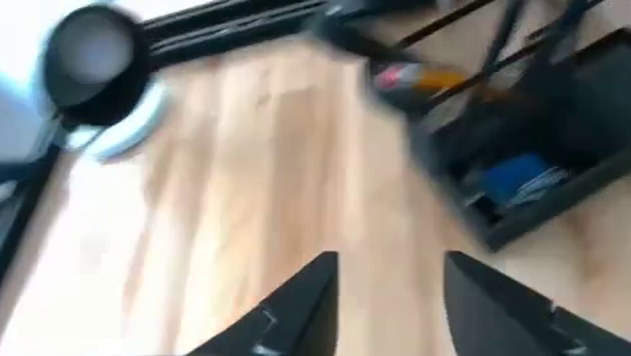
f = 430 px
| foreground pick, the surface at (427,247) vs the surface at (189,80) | surface at (427,247) |
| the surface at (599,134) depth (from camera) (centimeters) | 25.5 |
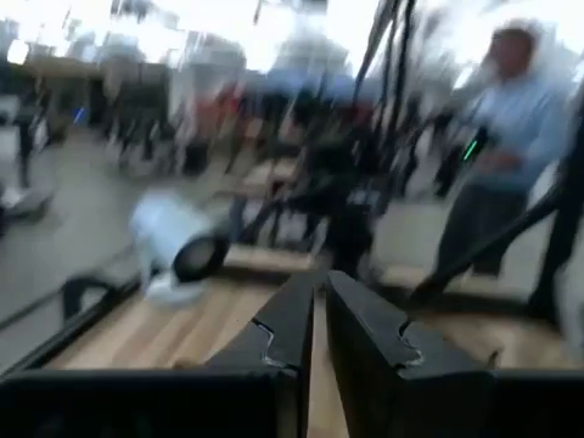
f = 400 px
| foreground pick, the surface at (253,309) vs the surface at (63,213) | surface at (253,309) |
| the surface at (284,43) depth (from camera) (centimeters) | 464.3 |
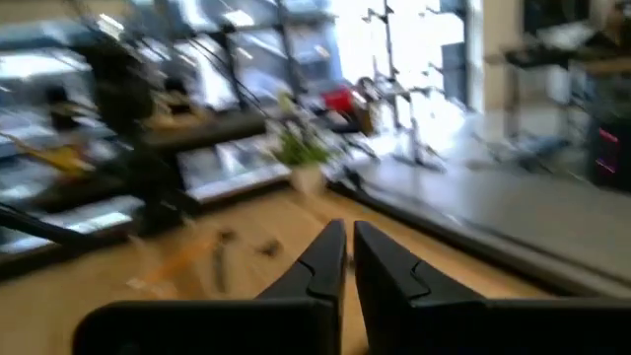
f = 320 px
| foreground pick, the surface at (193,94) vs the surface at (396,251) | surface at (396,251) |
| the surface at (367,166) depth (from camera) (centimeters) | 388.5 |
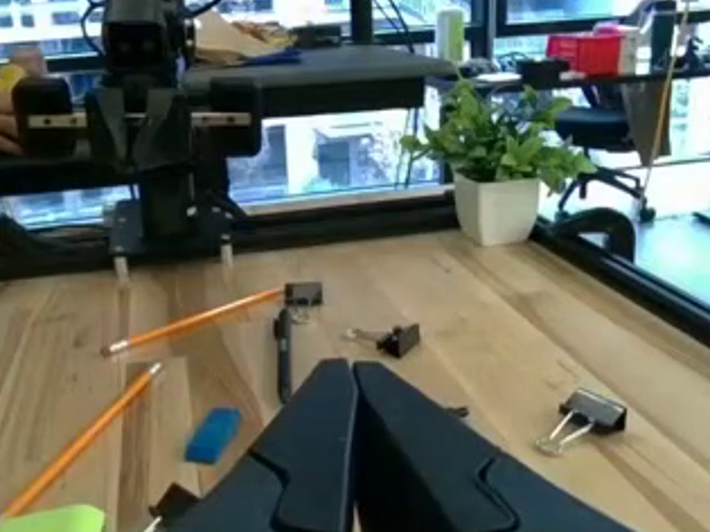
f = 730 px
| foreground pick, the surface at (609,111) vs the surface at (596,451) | surface at (596,451) |
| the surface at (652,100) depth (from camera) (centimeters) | 315.9 |
